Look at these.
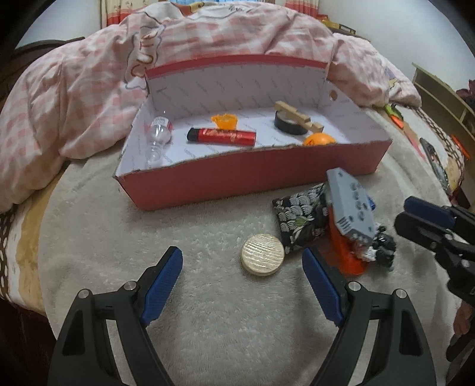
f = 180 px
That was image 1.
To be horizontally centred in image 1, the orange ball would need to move left.
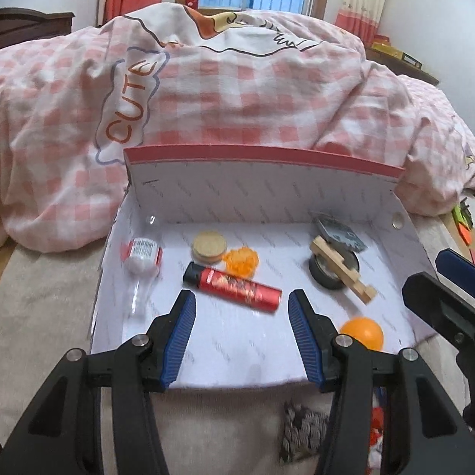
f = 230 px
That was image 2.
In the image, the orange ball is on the right.
